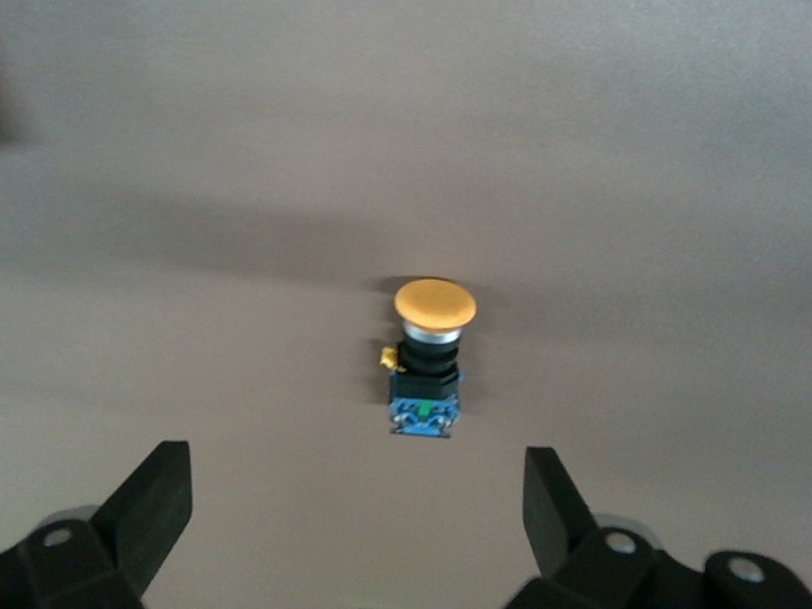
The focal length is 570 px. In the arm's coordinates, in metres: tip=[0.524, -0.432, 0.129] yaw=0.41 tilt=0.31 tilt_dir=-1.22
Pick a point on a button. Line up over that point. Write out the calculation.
Button: pixel (422, 360)
Spot straight below the gripper: (378, 281)
Offset right in the image: about 0.022 m
Offset up in the image: about -0.030 m
Image right, in the arm's axes = (cos(yaw), sin(yaw)) = (cos(0.41), sin(0.41)) = (0.917, 0.399)
Image up, in the arm's axes = (-sin(yaw), cos(yaw)) = (-0.399, 0.917)
Move = offset right * image right + offset up * image up = 0.022 * (0.917, 0.399) + (-0.030) * (-0.399, 0.917) = (0.032, -0.019) m
New position = tip + move = (0.524, -0.432) + (0.032, -0.019) = (0.556, -0.451) m
Distance to move = sqrt(0.032^2 + (-0.019)^2) = 0.037 m
Lined up before moving (within 0.02 m)? 0.037 >= 0.02, so no
